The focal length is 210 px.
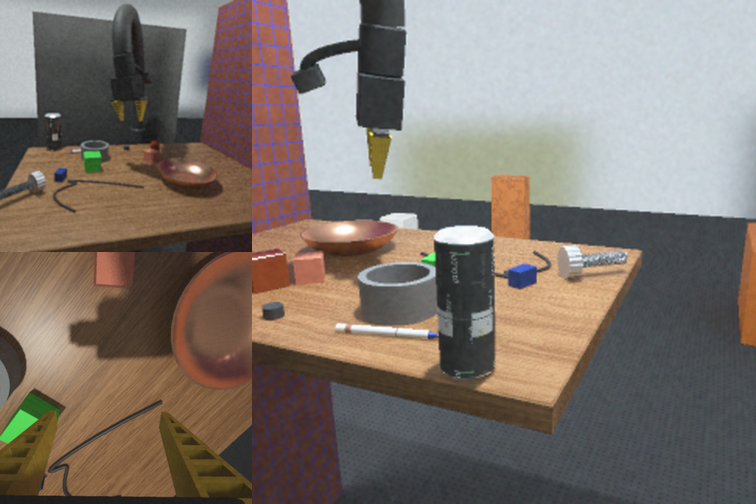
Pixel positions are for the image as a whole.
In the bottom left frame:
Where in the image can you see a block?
(25,417)

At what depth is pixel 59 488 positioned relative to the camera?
13.05 inches

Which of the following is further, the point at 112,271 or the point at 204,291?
the point at 204,291

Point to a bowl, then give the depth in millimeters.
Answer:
[228, 320], 287 millimeters

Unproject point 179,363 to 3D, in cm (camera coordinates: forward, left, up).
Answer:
(25.6, -6.4, 1.8)

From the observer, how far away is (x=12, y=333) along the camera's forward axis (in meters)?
0.236

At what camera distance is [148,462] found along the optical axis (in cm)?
35.1

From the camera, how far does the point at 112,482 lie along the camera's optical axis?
0.350m

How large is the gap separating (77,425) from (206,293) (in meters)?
0.246

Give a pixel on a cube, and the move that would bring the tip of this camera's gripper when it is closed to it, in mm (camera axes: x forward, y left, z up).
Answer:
[114, 269], offset (78, 1, 132)

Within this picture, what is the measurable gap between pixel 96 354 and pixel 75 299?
0.070m

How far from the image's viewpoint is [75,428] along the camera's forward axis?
11.77 inches

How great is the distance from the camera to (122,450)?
0.331 m

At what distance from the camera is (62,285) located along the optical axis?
0.758 feet

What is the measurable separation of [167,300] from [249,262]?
0.096 meters

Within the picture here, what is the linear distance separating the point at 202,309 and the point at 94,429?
22.2 centimetres

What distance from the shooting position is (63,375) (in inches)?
10.52

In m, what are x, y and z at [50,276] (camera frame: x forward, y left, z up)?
(0.225, 0.084, 0.114)
